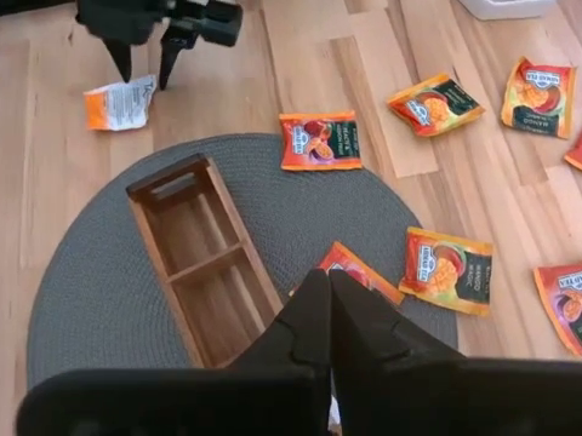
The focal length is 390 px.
[request] Compare the depth of pixel (343, 366) and pixel (502, 85). Which is farther?
[reply] pixel (502, 85)
[request] Which is the more faraway one, pixel (178, 310) or pixel (0, 18)?
[reply] pixel (0, 18)
[request] What's the depth to pixel (268, 206)?
[reply] 37.2 cm
[request] Measure how far pixel (488, 268) and pixel (0, 18) are from each other.
[reply] 61.2 cm
[request] What's the distance to pixel (488, 268) from the camera position?
[reply] 33.7 cm
[request] How long would a straight line from pixel (268, 206) to pixel (502, 85) be?
[reply] 27.1 cm
[request] Estimate the camera's range to pixel (564, 262).
[reply] 34.1 cm
